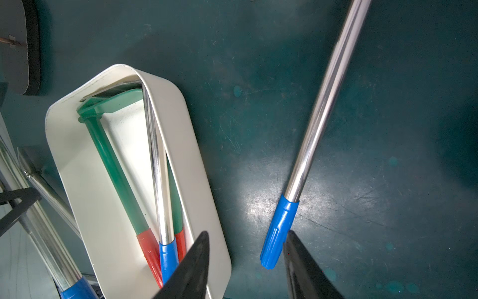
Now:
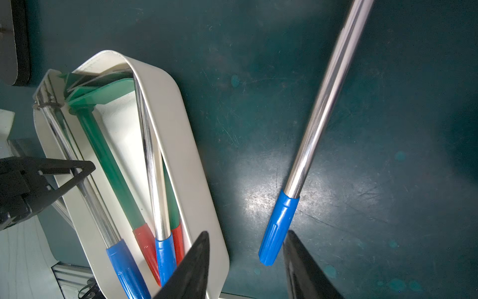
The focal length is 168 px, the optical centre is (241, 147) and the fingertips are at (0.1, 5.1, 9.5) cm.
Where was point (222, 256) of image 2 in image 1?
[224, 260]
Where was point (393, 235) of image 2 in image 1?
[389, 238]
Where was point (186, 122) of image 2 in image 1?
[191, 130]
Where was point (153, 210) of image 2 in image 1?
[158, 215]
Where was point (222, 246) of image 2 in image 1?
[224, 250]
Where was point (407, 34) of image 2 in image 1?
[396, 49]
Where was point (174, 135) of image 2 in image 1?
[180, 142]
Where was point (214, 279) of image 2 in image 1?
[216, 282]
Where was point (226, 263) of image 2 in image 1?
[228, 267]
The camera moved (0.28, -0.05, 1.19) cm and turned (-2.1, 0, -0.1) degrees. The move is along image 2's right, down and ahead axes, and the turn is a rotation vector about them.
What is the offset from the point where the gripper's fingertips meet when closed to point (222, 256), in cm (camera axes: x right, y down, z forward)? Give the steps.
Same point in image 1: (224, 260)
Lens distortion: small
Without the rotation = (224, 260) rotated by (2.1, 0, 0.1) degrees = (224, 251)
Parallax in y = 251 − 256 = -5 px, too small to triangulate
Estimated depth ≈ 26.7 cm
Right of the camera ≈ -3.0 cm
Down from the camera ≈ 16.2 cm
Offset = (right, down, depth) − fingertips = (-3.0, 16.2, 26.7) − (0.1, 5.1, 9.5) = (-3.1, 11.1, 17.2) cm
Between the fingers? no
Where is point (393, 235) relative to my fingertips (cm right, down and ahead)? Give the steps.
Same point in image 1: (389, 238)
Lens distortion: small
Without the rotation = (389, 238) rotated by (2.1, 0, 0.1) degrees = (386, 230)
Parallax in x = 386 − 393 = -7 px, too small to triangulate
Estimated depth ≈ 20.0 cm
Right of the camera ≈ 18.1 cm
Down from the camera ≈ 9.8 cm
Offset = (right, down, depth) − fingertips = (18.1, 9.8, 20.0) − (0.1, 5.1, 9.5) = (18.0, 4.7, 10.5) cm
Between the fingers? no
